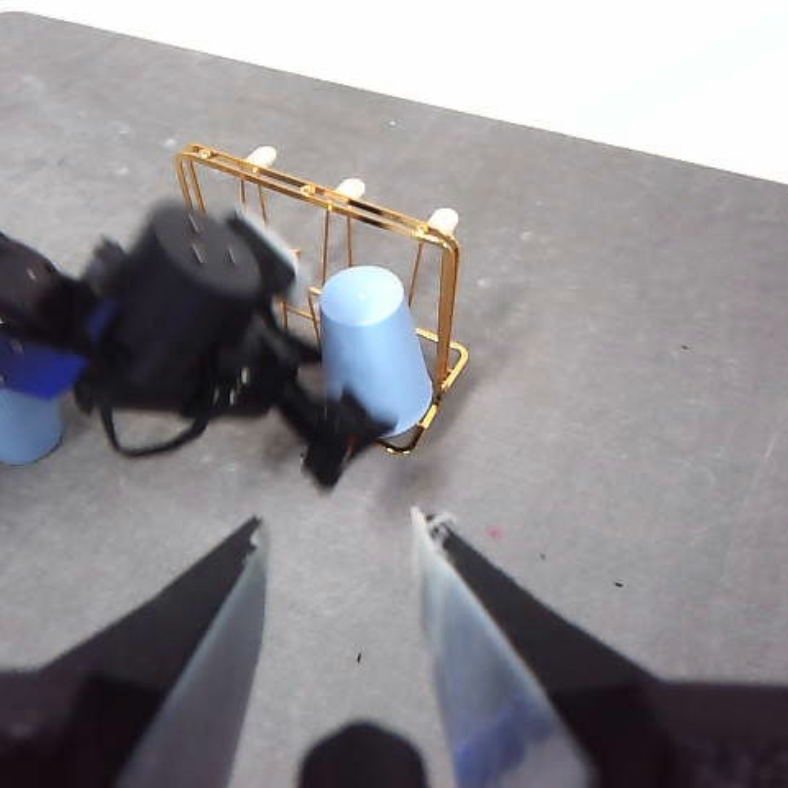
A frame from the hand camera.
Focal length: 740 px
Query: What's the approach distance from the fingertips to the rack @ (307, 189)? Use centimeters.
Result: 41.3 cm.
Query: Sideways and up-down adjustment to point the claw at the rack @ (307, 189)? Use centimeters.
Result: Left by 3.0 cm, up by 1.8 cm.
